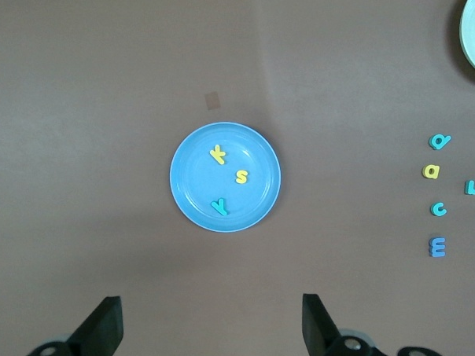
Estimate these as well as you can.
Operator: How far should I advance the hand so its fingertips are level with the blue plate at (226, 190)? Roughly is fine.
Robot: 40 cm
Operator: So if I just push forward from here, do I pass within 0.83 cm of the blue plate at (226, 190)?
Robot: no
